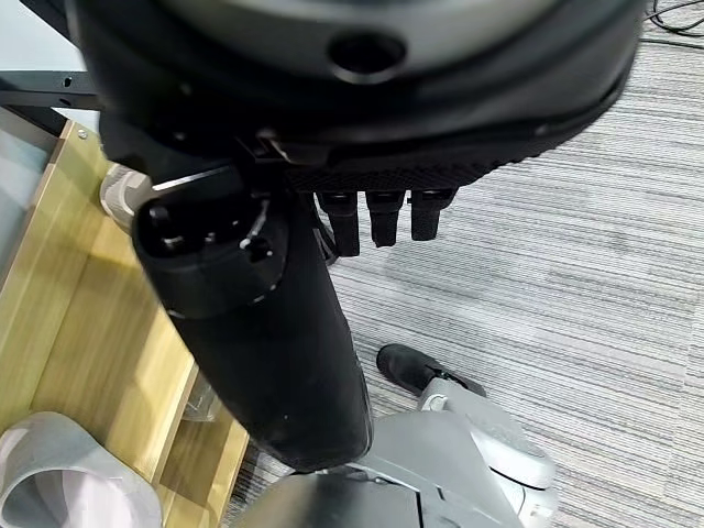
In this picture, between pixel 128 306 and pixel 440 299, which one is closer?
pixel 128 306

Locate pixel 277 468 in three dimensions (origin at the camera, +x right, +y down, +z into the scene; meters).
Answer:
(-0.123, 0.327, 0.561)

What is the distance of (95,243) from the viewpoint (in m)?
0.445

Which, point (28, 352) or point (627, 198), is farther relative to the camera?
point (627, 198)

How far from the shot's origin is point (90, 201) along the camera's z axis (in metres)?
0.434

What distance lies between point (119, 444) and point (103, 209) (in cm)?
29.7

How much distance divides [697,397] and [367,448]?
2.115ft

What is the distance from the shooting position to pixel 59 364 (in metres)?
0.419

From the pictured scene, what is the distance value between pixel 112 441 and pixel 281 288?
439mm

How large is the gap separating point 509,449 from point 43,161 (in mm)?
589

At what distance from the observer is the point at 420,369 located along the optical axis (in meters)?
0.548

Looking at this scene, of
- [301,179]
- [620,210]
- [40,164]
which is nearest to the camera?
[301,179]

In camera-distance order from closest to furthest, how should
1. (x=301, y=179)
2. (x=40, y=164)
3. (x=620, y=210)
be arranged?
(x=301, y=179) → (x=40, y=164) → (x=620, y=210)

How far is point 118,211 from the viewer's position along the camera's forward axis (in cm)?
38.9

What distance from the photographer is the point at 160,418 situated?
365mm

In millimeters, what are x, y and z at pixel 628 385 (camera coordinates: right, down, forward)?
(424, 171, 507)

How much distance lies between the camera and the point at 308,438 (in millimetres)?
85

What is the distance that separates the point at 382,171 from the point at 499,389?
57.7 cm

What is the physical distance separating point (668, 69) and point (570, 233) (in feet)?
1.181

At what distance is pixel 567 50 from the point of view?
0.135 ft

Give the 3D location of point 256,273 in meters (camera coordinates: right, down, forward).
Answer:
(-0.016, 0.000, 0.057)

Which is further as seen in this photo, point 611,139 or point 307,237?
point 611,139

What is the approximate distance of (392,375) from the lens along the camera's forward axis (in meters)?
0.564
